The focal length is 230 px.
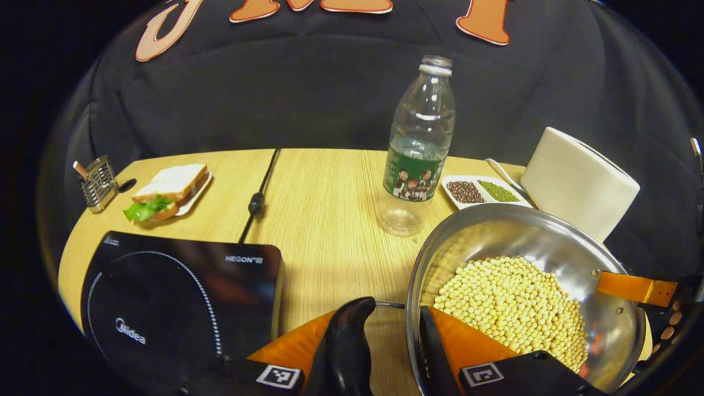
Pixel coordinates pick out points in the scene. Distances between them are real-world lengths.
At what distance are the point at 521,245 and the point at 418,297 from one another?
17.7cm

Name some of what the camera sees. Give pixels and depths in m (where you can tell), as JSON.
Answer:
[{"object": "curved black handle", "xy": [352, 357], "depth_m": 0.084}, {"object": "glossy black induction cooktop", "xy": [172, 300]}, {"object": "wood-grain table", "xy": [328, 207], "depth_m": 0.319}, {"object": "soybeans", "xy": [514, 307], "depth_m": 0.155}]

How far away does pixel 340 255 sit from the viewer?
0.246 m

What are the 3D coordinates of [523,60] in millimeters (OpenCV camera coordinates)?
(402, -401, 337)

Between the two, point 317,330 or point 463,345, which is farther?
point 317,330

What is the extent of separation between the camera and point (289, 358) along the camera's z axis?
3.06 inches

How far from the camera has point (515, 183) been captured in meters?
0.389

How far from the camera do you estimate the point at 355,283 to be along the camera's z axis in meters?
0.215

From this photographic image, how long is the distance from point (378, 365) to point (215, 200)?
0.334 m

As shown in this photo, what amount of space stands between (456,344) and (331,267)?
0.546 ft

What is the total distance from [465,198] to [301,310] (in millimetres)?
272

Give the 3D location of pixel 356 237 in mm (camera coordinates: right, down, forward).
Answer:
(5, 54, 270)

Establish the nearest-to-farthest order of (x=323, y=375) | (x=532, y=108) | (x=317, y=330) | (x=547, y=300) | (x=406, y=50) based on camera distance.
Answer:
(x=323, y=375), (x=317, y=330), (x=547, y=300), (x=406, y=50), (x=532, y=108)

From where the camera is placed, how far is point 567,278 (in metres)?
0.166

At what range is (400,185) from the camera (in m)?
0.227

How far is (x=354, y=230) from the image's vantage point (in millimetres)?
282

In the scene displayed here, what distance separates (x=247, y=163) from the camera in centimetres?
42.5

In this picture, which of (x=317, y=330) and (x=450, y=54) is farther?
(x=450, y=54)
